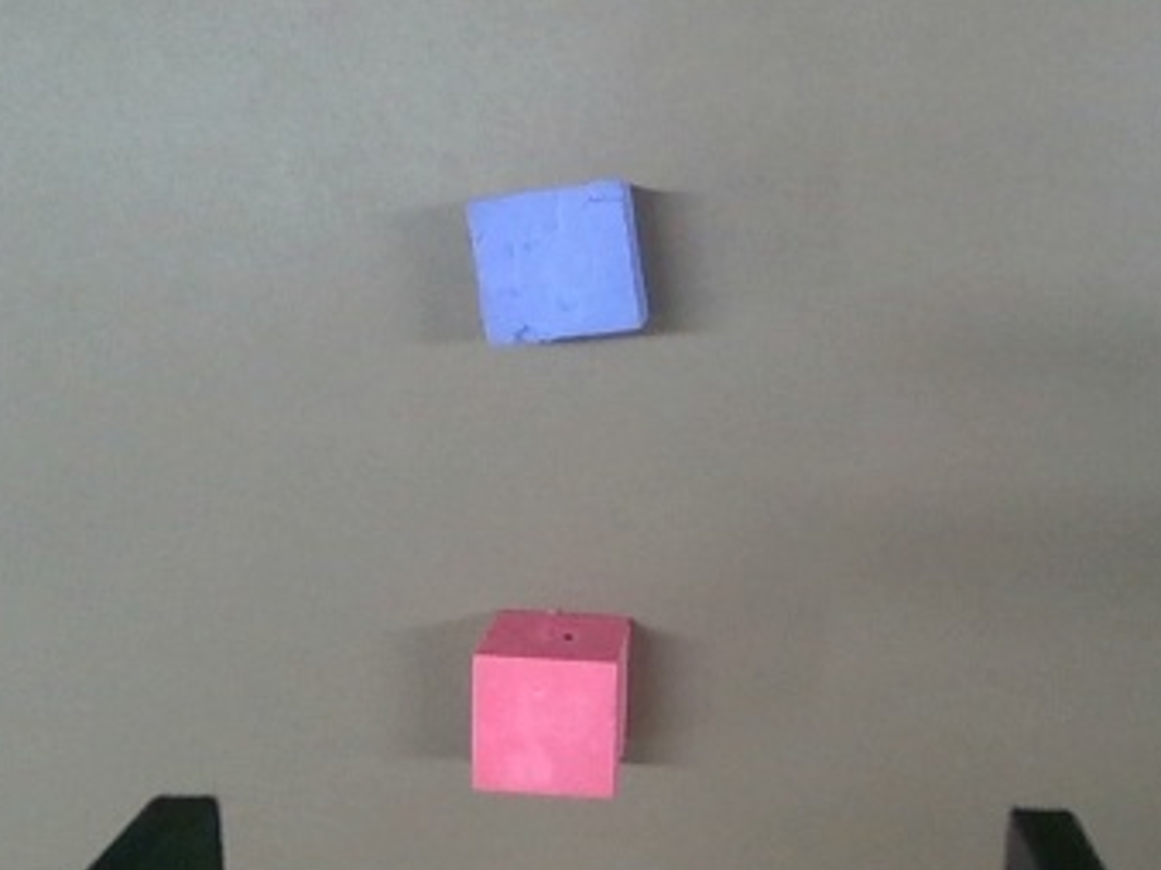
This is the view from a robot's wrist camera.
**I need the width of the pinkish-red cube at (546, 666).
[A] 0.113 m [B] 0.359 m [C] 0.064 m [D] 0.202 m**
[C] 0.064 m

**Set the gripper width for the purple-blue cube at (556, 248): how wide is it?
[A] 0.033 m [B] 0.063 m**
[B] 0.063 m

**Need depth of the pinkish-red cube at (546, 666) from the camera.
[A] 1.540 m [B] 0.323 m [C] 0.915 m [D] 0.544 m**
[D] 0.544 m

